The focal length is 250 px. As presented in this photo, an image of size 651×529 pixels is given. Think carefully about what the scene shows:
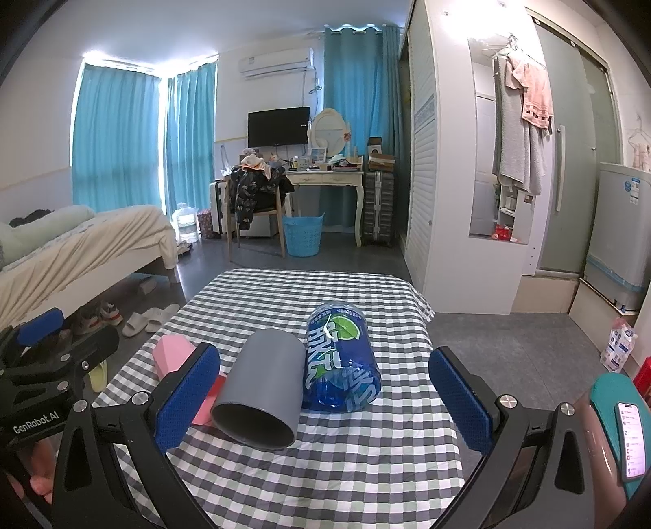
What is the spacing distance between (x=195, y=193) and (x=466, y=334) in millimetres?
3444

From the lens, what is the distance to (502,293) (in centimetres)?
114.6

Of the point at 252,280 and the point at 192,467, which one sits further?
the point at 252,280

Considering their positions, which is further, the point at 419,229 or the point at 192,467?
the point at 419,229

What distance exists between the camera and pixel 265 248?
2.269 metres

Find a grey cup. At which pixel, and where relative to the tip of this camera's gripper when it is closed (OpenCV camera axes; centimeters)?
(261, 393), offset (-4.8, 5.0, 3.4)

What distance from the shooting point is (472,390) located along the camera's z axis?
69 mm

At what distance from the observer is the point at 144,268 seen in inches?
59.76

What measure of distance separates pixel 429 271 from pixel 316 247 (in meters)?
1.105

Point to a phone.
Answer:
(633, 438)

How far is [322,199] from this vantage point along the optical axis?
2.613 meters

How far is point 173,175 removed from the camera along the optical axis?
296.3 cm

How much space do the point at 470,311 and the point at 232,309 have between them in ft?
4.232

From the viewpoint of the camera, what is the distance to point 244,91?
230.5 centimetres

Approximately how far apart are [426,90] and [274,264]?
162.6 cm

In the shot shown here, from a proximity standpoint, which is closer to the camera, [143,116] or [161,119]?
[143,116]

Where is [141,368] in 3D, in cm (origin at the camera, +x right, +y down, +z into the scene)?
(-23.7, 12.3, 24.3)

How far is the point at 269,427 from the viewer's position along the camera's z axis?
19.0 cm

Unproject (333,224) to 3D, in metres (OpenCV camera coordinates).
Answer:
(0.084, -0.530, 2.699)

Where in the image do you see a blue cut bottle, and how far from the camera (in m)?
[340, 360], 0.195 m
